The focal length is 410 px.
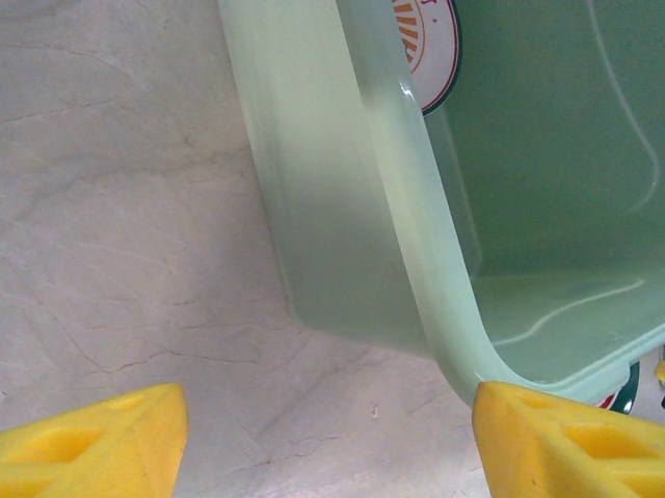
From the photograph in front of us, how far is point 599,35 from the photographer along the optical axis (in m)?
0.278

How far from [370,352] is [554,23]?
11.15 inches

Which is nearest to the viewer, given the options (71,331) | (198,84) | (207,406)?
(71,331)

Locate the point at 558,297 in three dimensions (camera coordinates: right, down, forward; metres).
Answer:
(0.140, 0.028, 0.244)

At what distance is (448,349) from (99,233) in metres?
0.219

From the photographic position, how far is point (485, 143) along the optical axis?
36.5cm

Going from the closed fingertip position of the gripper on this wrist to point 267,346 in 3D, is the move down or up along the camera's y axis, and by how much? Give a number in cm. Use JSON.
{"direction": "down", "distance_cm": 3.1}

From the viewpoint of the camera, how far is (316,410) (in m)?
0.293

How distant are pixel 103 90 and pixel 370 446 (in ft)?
1.022

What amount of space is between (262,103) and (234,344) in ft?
0.520

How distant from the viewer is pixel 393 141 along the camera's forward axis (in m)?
0.121

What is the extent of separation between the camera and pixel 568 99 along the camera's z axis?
0.300 meters

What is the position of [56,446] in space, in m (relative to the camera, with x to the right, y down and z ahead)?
(-0.047, 0.034, 0.070)

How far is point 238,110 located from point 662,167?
0.948ft

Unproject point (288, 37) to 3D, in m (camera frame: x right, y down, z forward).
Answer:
(-0.019, -0.104, 0.197)

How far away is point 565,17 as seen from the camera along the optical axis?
29.2 cm

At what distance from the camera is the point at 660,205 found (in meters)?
0.263

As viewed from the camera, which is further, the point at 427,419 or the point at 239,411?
the point at 427,419

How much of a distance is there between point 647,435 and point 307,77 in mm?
175

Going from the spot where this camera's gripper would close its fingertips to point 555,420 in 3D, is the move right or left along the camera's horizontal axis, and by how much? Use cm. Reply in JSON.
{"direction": "right", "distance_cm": 3.9}

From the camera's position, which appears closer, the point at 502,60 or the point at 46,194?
the point at 46,194

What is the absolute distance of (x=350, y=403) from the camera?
0.306 metres

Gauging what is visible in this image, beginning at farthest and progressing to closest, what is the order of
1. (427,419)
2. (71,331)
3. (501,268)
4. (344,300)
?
(501,268) > (427,419) > (71,331) > (344,300)

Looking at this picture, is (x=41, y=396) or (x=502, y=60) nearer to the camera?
(x=41, y=396)

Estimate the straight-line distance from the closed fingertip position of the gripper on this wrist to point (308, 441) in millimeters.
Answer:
218

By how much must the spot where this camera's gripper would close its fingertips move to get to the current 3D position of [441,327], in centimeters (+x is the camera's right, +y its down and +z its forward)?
(3.3, -1.3, 2.7)

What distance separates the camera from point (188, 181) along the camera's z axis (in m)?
0.276
